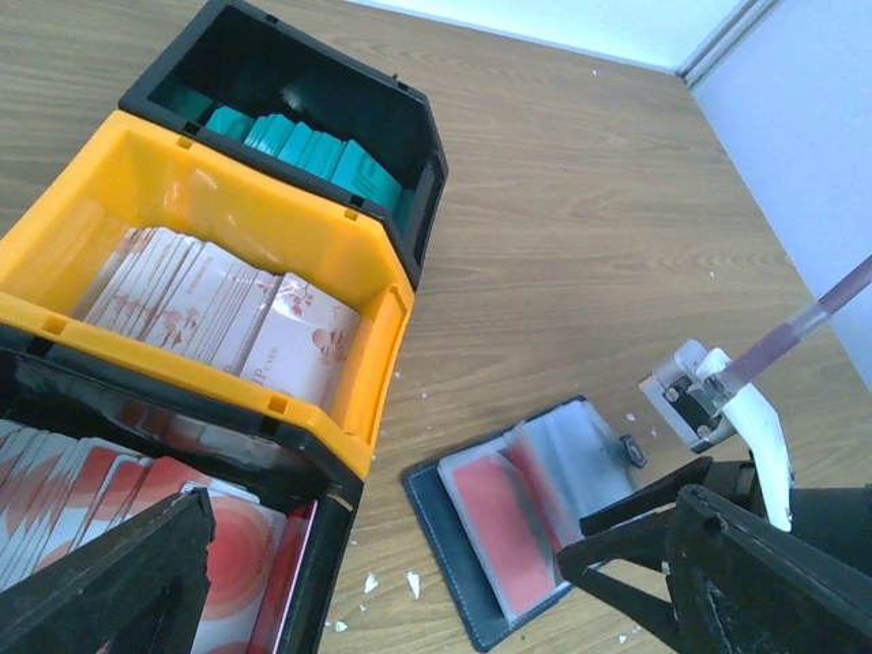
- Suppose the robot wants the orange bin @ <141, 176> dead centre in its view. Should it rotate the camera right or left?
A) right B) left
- B)
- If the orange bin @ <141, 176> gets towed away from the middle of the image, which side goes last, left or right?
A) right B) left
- A)
